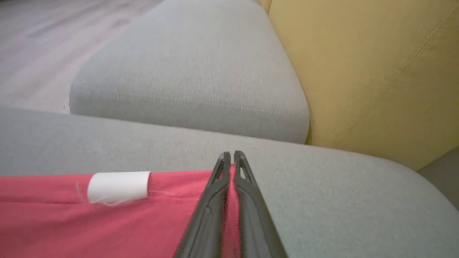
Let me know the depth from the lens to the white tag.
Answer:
16 cm
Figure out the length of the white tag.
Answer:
5 cm
